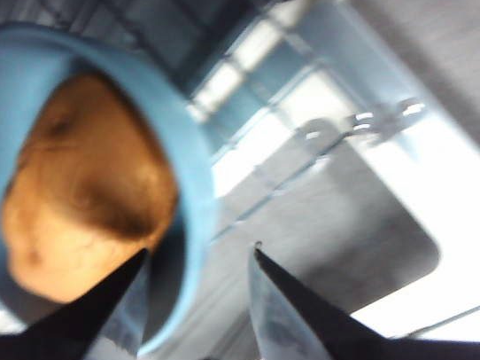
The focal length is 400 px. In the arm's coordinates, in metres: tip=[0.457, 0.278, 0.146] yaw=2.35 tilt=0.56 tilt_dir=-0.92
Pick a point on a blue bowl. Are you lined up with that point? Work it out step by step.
Blue bowl: at (179, 137)
Spot straight below the gripper: (203, 257)
Offset right in the picture ≈ -0.008 m
Offset up in the picture ≈ 0.040 m
Picture right, in the arm's axes = (cos(yaw), sin(yaw)) = (cos(2.35), sin(2.35)) = (-0.703, 0.711)
Picture up, in the arm's axes = (-sin(yaw), cos(yaw)) = (-0.711, -0.703)
Move = offset right × picture right + offset up × picture up = -0.008 × (-0.703, 0.711) + 0.040 × (-0.711, -0.703) = (-0.023, -0.034) m
Target = tip + move = (0.457, 0.278) + (-0.023, -0.034) = (0.434, 0.244) m
Distance to move = √((-0.023)² + (-0.034)²) = 0.041 m
Lined up (within 0.02 m)? 0.041 ≥ 0.02, so no
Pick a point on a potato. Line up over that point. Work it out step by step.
Potato: at (87, 195)
Spot straight below the gripper: (203, 257)
Offset right in the picture ≈ -0.038 m
Offset up in the picture ≈ 0.018 m
Picture right, in the arm's axes = (cos(yaw), sin(yaw)) = (cos(2.35), sin(2.35)) = (-0.703, 0.711)
Picture up, in the arm's axes = (-sin(yaw), cos(yaw)) = (-0.711, -0.703)
Move = offset right × picture right + offset up × picture up = -0.038 × (-0.703, 0.711) + 0.018 × (-0.711, -0.703) = (0.014, -0.040) m
Target = tip + move = (0.457, 0.278) + (0.014, -0.040) = (0.471, 0.238) m
Distance to move = √(0.014² + (-0.040)²) = 0.042 m
Already lined up (within 0.02 m)? 0.042 ≥ 0.02, so no
